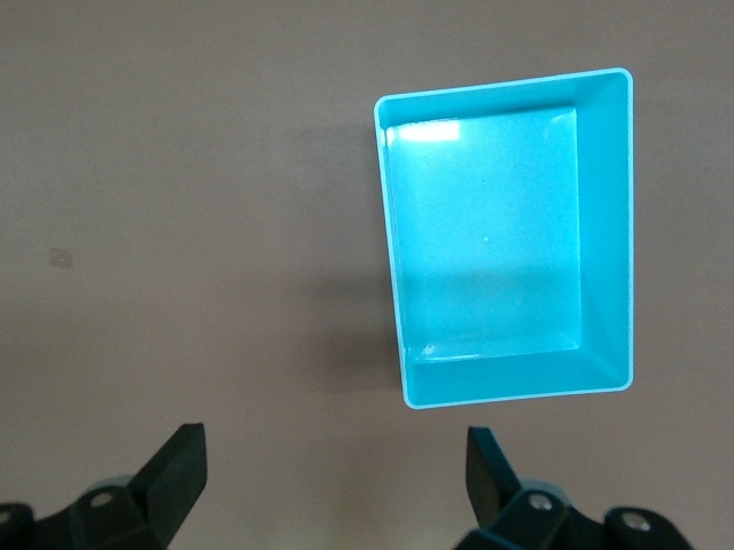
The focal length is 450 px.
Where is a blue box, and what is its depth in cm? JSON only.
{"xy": [508, 174], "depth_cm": 52.1}
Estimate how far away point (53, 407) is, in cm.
59.0
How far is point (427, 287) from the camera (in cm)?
54.7
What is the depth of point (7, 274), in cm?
56.0
